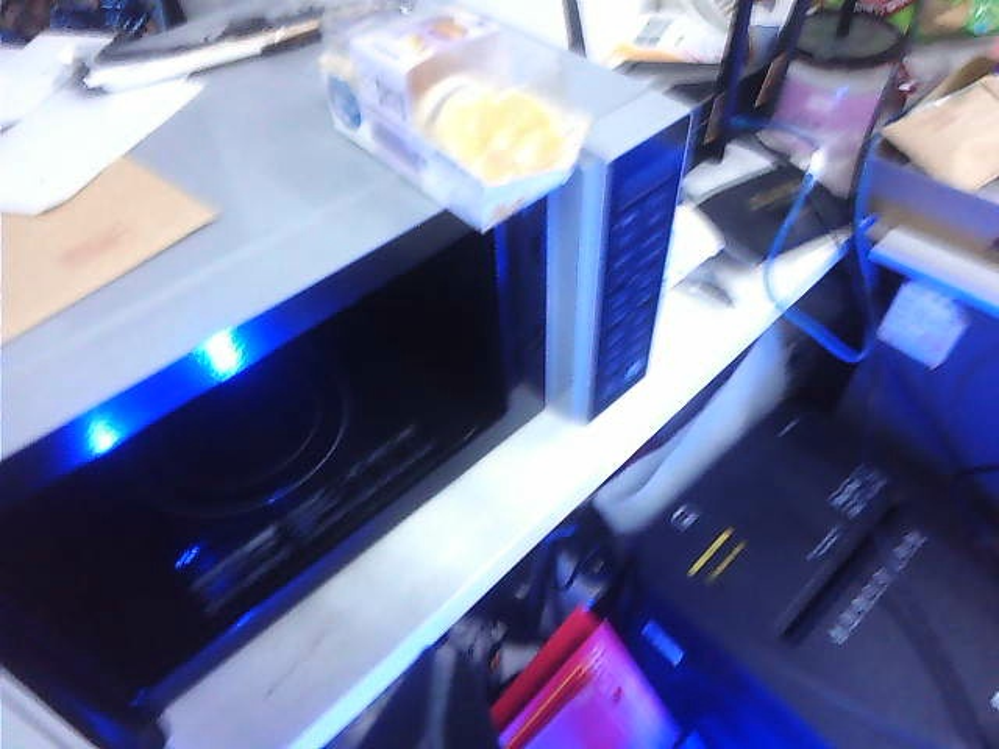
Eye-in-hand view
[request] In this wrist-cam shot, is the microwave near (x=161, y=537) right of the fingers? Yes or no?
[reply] No
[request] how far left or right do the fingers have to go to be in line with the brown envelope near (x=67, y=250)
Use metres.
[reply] Left 0.200 m
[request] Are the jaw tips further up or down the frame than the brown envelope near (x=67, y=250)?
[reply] Down
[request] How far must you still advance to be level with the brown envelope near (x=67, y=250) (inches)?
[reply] About 9.9 in
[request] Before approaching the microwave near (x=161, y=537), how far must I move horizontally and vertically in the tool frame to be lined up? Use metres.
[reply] Left 0.228 m, down 0.246 m
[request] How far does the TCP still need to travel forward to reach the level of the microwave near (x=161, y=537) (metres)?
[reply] About 0.297 m
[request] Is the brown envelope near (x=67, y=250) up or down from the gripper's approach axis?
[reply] Down
